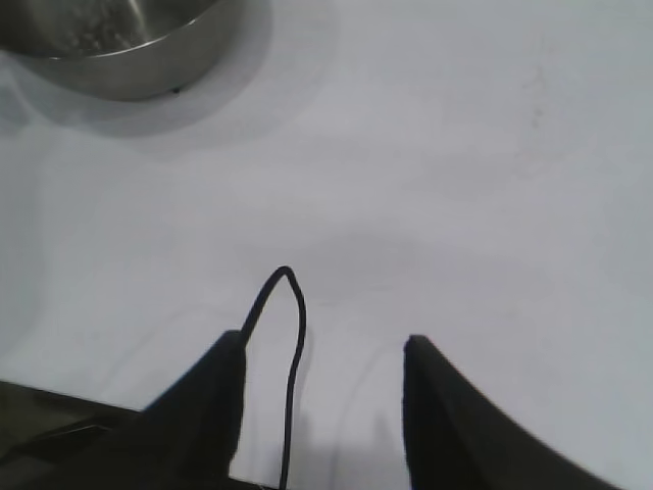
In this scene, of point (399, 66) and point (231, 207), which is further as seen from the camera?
point (399, 66)

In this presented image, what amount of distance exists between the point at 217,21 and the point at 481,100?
0.18 meters

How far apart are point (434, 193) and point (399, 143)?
4.2 centimetres

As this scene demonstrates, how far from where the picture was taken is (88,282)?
11.79 inches

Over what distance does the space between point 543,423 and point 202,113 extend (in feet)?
0.90

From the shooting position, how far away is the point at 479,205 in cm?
32.3

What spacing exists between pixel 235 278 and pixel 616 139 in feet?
0.85

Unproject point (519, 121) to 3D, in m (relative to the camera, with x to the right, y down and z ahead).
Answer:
(0.126, -0.074, 0.349)

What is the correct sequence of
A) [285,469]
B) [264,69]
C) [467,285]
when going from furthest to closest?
1. [264,69]
2. [467,285]
3. [285,469]

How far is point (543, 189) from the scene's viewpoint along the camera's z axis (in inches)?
12.90

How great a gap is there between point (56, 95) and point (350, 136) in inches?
7.78

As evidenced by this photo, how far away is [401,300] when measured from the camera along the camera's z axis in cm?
29.7

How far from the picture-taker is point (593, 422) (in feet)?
0.89

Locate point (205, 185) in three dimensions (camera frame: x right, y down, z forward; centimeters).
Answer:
(-7.7, -3.0, 32.6)

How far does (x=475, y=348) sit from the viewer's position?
286 mm

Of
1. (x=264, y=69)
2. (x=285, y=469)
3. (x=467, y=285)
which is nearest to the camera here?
(x=285, y=469)

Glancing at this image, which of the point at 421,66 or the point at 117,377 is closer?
the point at 117,377

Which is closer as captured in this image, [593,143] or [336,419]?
[336,419]

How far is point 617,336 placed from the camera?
290 millimetres

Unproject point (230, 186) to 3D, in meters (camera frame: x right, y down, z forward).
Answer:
(-0.062, -0.030, 0.326)

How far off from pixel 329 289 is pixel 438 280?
0.06 meters

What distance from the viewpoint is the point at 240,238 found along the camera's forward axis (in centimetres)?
31.2

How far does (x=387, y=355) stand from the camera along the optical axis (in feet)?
0.93
